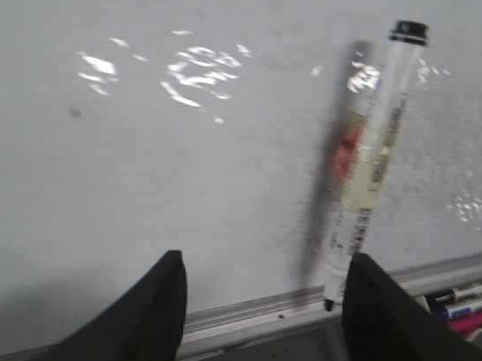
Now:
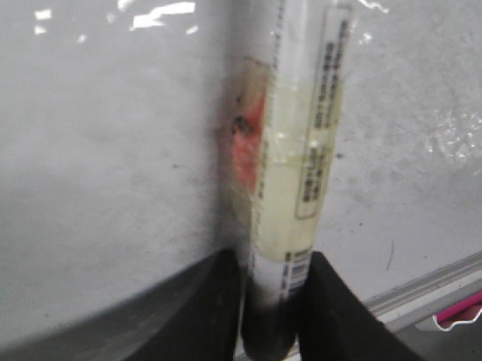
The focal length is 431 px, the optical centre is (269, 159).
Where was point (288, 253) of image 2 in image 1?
[361, 208]
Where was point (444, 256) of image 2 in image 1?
[445, 252]
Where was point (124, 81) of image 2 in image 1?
[293, 119]
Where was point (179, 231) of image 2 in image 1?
[299, 199]
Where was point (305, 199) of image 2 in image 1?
[373, 180]
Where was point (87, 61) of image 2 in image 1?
[281, 108]
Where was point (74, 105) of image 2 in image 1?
[272, 127]
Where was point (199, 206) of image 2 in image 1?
[311, 187]
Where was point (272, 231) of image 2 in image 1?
[356, 198]
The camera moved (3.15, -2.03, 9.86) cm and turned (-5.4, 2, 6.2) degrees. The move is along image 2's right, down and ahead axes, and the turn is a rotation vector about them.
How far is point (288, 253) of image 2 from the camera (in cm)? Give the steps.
In image 1: (361, 208)
Lens distortion: small
Without the rotation = (361, 208) rotated by (5.4, -2, -6.2) degrees = (347, 158)
Parallax in y = 158 − 253 = -95 px
Pixels from centre = 158 − 159 = -1 px
Depth = (focal length × move down − pixels from centre × move ahead) ÷ parallax = (431 × (-2.03) − (-1) × 9.86) ÷ (-95) = (-874.93 − (-9.86)) ÷ (-95) = -865.07 ÷ (-95) = 9.1 cm
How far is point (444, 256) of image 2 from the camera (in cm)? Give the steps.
In image 1: (445, 252)
Lens distortion: small
Without the rotation = (445, 252) rotated by (5.4, -2, -6.2) degrees = (432, 191)
Parallax in y = 191 − 256 = -65 px
Pixels from centre = 191 − 159 = 32 px
Depth = (focal length × move down − pixels from centre × move ahead) ÷ parallax = (431 × (-2.03) − 32 × 9.86) ÷ (-65) = (-874.93 − 315.52) ÷ (-65) = -1190.45 ÷ (-65) = 18.3 cm
